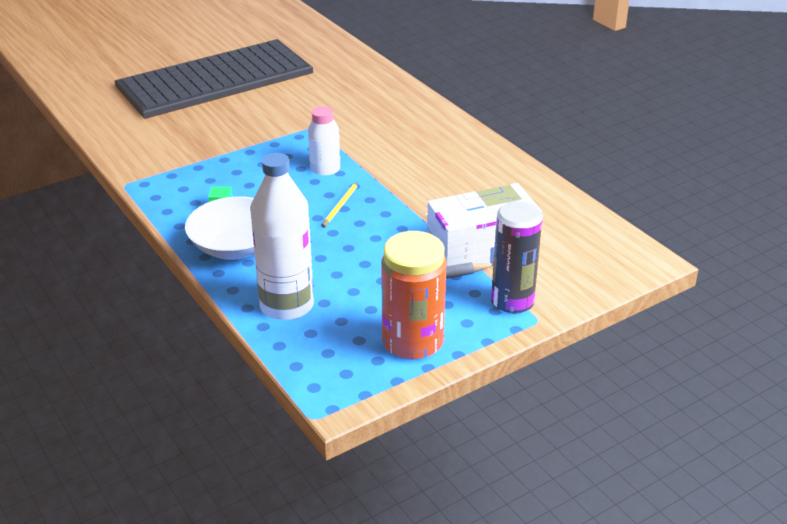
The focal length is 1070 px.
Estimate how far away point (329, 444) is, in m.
1.134
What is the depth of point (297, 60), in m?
1.818
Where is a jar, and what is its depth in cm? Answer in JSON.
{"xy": [413, 295], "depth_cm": 116.8}
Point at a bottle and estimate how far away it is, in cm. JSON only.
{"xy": [323, 142], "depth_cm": 152.0}
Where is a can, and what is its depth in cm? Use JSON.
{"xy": [516, 257], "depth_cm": 124.1}
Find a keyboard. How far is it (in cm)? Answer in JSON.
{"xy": [211, 78], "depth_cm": 176.4}
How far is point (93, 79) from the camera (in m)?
1.798
